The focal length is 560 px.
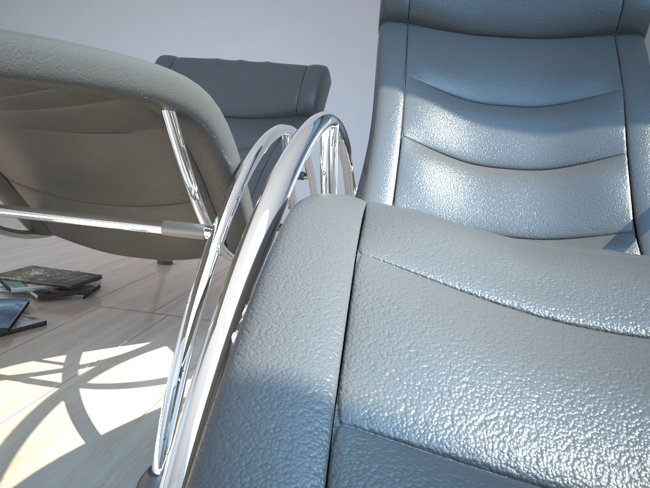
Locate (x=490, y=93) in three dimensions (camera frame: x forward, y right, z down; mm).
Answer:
(1463, 431, -390)

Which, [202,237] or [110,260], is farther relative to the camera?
[110,260]

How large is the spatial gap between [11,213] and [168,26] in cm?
335

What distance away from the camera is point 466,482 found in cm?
30

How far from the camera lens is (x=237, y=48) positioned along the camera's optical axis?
4.07 m

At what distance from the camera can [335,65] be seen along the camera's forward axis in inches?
157

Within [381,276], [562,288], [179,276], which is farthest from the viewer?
[179,276]

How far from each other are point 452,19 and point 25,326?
1.53 m

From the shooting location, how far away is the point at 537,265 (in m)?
0.52

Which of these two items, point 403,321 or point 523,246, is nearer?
point 403,321

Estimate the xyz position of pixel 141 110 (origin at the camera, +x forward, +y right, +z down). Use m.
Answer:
(1.02, -0.33, -0.24)

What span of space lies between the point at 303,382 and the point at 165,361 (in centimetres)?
129

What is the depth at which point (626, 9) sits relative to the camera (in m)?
1.49

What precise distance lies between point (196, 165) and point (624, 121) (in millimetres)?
1010

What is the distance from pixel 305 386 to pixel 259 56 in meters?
4.02

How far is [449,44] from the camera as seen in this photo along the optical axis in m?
1.55

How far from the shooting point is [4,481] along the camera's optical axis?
96cm

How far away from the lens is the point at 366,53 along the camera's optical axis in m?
3.94

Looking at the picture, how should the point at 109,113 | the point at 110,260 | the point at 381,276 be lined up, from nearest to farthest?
the point at 381,276, the point at 109,113, the point at 110,260

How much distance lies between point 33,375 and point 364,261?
1.22 meters

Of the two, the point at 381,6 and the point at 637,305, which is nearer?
the point at 637,305

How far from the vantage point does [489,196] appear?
51.4 inches

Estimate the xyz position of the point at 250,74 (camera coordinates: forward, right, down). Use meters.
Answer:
(2.30, -0.31, -0.70)
